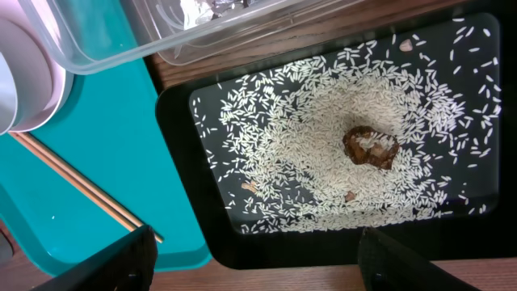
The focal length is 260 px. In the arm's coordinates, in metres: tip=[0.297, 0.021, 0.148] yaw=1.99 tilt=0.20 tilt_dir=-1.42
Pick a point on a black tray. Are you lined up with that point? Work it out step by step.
Black tray: at (467, 238)
Going straight down, the gripper lands at: (290, 122)
Gap right in the picture ≈ 0.159 m
Gap up in the picture ≈ -0.088 m
Picture right, in the arm's axes = (cos(yaw), sin(yaw)) = (cos(1.99), sin(1.99)) = (-0.407, 0.913)
Picture up, in the arm's axes = (-sin(yaw), cos(yaw)) = (-0.913, -0.407)
Move = gap right * picture right + gap up * picture up = 0.159 * (-0.407, 0.913) + (-0.088) * (-0.913, -0.407) = (0.016, 0.181) m
Target = tip + move = (0.297, 0.021) + (0.016, 0.181) = (0.313, 0.202) m
Length of the move = sqrt(0.016^2 + 0.181^2) = 0.182 m
Lined up (within 0.02 m)? 0.182 >= 0.02, so no
